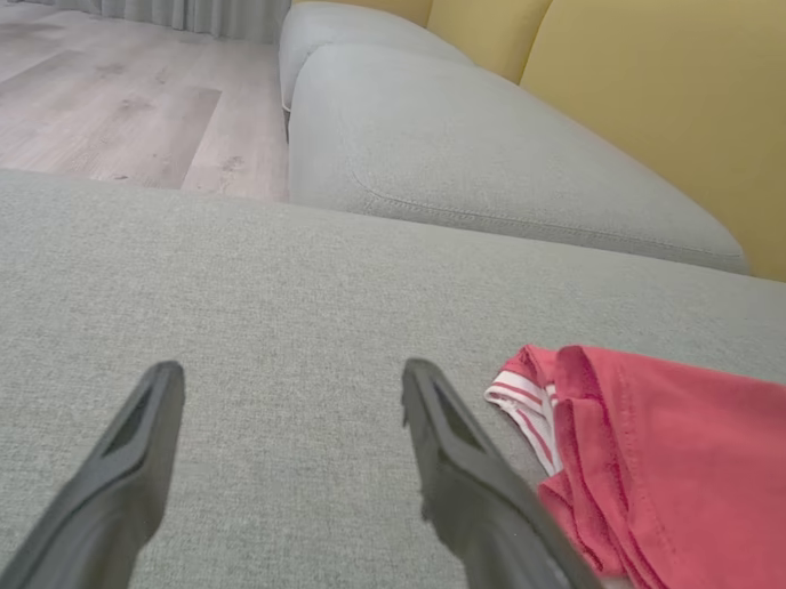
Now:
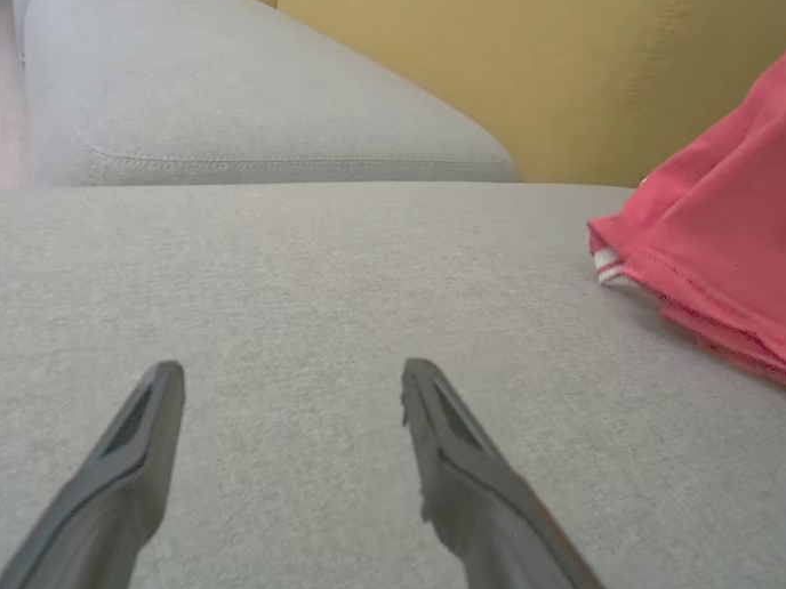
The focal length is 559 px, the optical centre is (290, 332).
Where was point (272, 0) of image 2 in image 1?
[516, 78]
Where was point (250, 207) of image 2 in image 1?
[510, 250]
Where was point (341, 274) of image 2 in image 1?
[584, 308]
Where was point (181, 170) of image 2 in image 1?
[436, 216]
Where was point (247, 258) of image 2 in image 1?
[512, 284]
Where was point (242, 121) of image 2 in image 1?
[493, 184]
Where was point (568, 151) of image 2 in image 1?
out of view
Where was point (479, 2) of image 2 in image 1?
[735, 105]
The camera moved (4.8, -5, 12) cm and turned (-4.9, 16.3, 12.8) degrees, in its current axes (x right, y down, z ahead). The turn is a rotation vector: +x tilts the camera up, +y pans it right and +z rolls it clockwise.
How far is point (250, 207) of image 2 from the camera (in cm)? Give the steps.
Match in image 1: (510, 250)
Lens distortion: small
Without the rotation = (510, 250) rotated by (4.9, -16.3, -12.8) degrees = (317, 179)
Disparity in x = 317 - 250 = 67 px
Pixels from centre = 317 - 290 = 27 px
Depth = (focal length * move right - pixels from centre * move ahead) / disparity = (559 * 4.8 - 27 * 12) / 67 = (2683.2 - 324) / 67 = 2359.2 / 67 = 35.2 cm
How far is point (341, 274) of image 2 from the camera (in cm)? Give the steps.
Match in image 1: (584, 308)
Lens distortion: small
Without the rotation = (584, 308) rotated by (4.9, -16.3, -12.8) degrees = (390, 222)
Disparity in y = 222 - 274 = -52 px
Pixels from centre = 222 - 332 = -110 px
Depth = (focal length * move down - pixels from centre * move ahead) / disparity = (559 * (-5) - (-110) * 12) / (-52) = (-2795 - (-1320)) / (-52) = -1475 / (-52) = 28.4 cm
